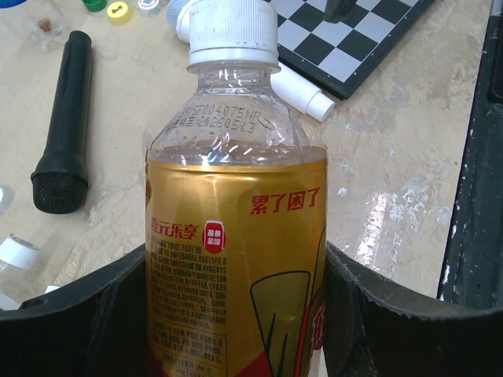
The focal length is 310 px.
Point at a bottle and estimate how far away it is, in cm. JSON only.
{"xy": [236, 174], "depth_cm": 8.3}
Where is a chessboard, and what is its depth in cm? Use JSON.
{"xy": [334, 54], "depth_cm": 34.7}
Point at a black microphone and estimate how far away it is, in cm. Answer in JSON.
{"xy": [60, 176], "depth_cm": 28.8}
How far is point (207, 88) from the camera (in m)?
0.099
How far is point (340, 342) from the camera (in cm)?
9.9
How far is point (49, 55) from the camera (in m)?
0.398
